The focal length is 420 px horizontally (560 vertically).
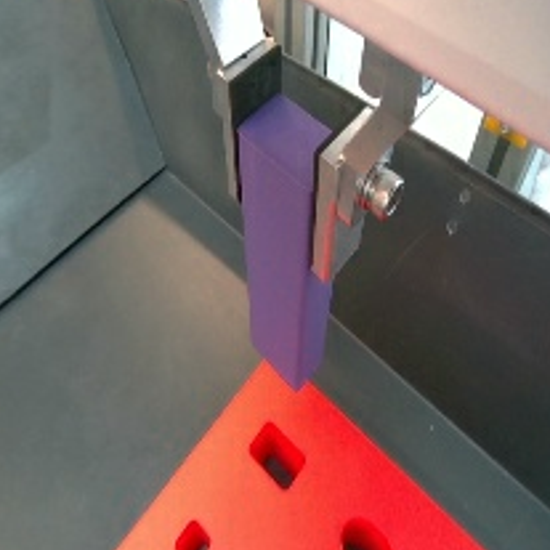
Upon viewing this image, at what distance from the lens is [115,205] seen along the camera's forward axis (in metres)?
0.476

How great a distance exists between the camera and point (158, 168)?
50.3cm

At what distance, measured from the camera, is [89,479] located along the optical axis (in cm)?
32.5

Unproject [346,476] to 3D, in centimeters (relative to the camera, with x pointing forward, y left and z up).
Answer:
(27.7, -4.9, -10.3)

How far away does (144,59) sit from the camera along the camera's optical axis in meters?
0.470

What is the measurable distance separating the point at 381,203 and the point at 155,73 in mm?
419

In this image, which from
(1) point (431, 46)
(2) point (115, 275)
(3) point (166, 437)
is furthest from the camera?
(2) point (115, 275)

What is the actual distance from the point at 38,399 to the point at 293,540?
248 millimetres

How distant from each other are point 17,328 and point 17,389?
54mm

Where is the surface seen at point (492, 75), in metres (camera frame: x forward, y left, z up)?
(0.066, -0.034, 0.023)

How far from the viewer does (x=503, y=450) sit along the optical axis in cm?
32.5

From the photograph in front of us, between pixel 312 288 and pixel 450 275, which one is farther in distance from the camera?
pixel 450 275

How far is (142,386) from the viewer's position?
1.198 ft

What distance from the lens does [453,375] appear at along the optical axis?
0.335 metres

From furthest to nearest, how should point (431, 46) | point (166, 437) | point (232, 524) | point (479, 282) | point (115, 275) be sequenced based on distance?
point (115, 275), point (166, 437), point (479, 282), point (232, 524), point (431, 46)

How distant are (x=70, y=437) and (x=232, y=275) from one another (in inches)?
7.33

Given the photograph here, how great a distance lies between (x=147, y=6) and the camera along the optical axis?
436mm

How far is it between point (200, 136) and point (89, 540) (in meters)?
0.303

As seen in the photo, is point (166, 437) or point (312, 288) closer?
point (312, 288)

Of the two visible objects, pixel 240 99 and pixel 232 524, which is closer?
pixel 240 99

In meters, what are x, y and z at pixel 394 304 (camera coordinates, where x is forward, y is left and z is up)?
(0.352, -0.101, -0.019)

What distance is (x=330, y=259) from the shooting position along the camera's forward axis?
133 millimetres

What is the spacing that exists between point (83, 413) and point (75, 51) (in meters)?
0.304
